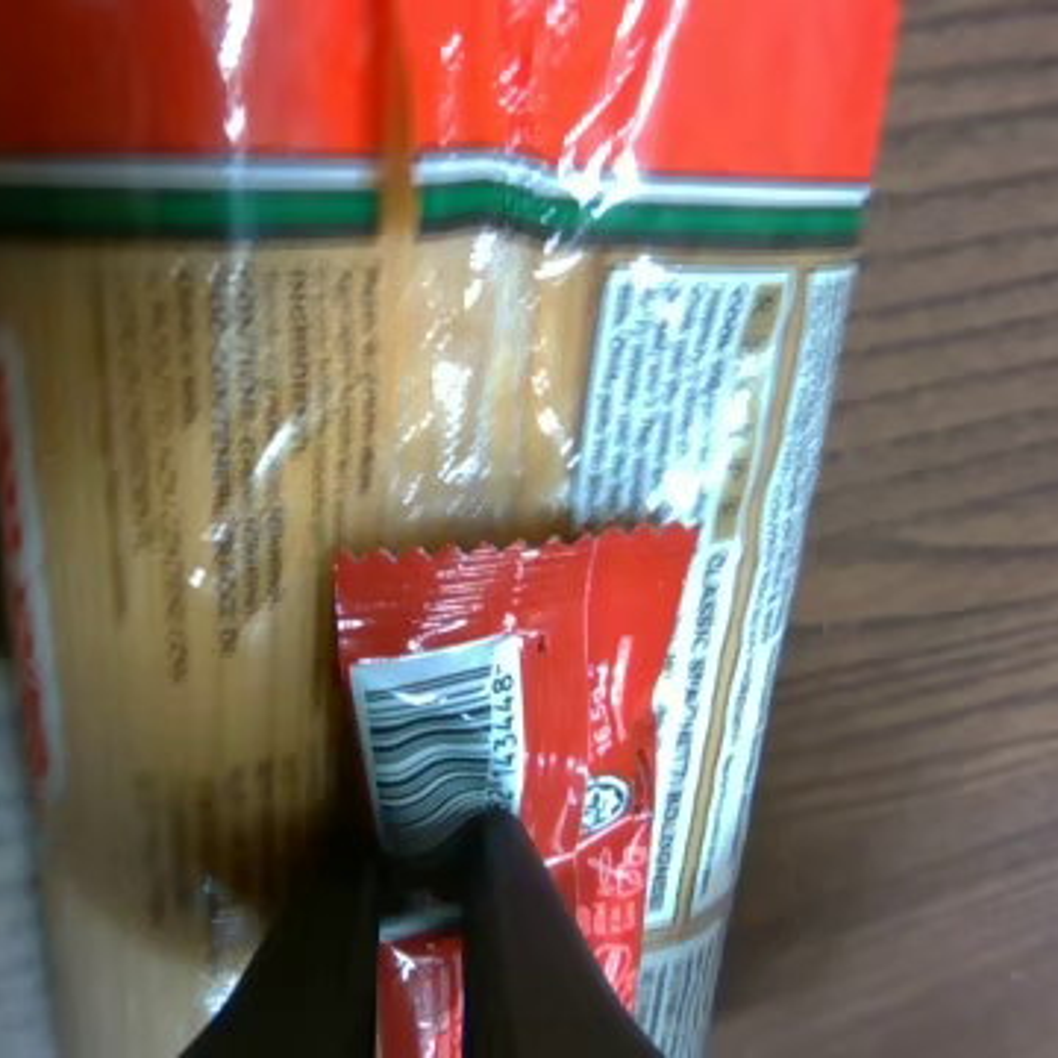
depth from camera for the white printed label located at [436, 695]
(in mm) 80
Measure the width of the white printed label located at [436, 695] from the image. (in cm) 1.4
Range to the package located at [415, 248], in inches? 2.8
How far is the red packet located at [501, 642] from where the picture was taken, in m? 0.081
